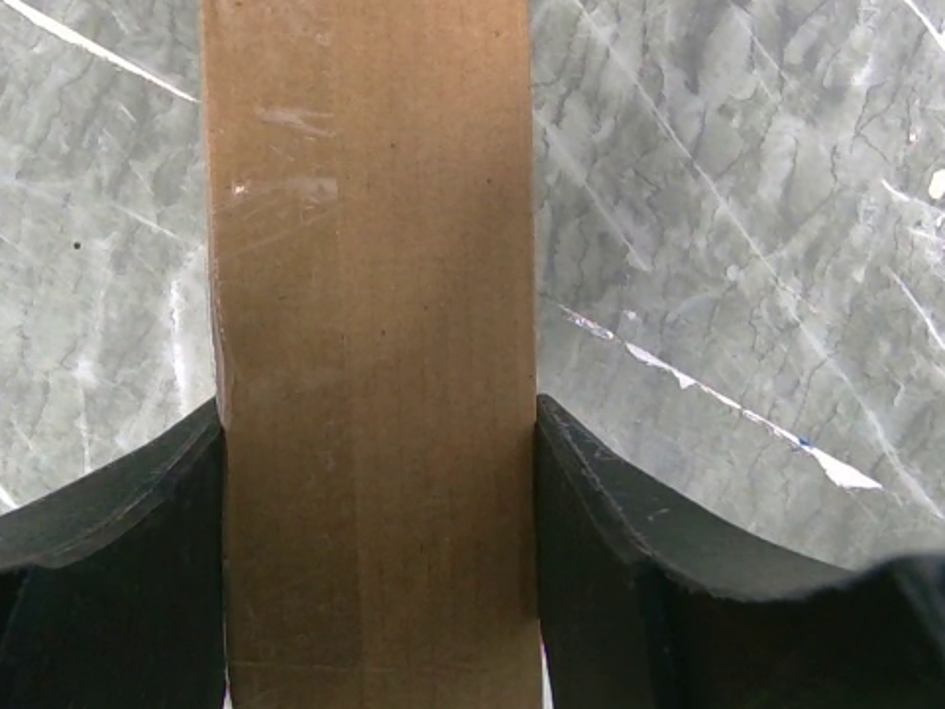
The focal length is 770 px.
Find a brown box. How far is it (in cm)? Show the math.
Pixel: (366, 52)
Opposite edges: (218, 313), (534, 302)
Size in the image = √((534 − 218)² + (313 − 302)²) = 316 px
True size ≈ 5.1 cm
Distance from the camera = focal length × true size / size in the image = 770 × 5.1 / 316 = 12.4 cm
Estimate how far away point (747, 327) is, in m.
0.221
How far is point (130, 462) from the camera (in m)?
0.103
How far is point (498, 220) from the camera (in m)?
0.126
